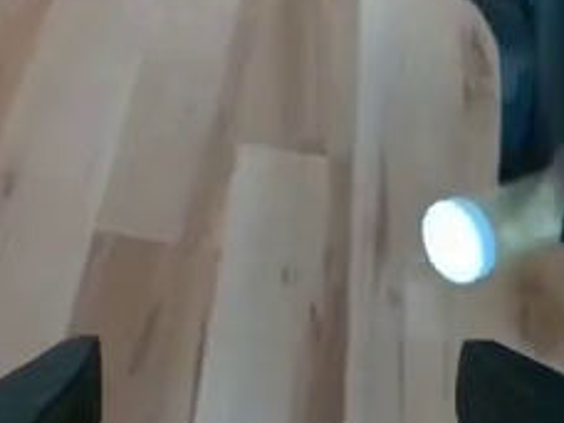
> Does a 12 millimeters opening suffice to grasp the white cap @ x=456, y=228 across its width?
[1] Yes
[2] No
[2]
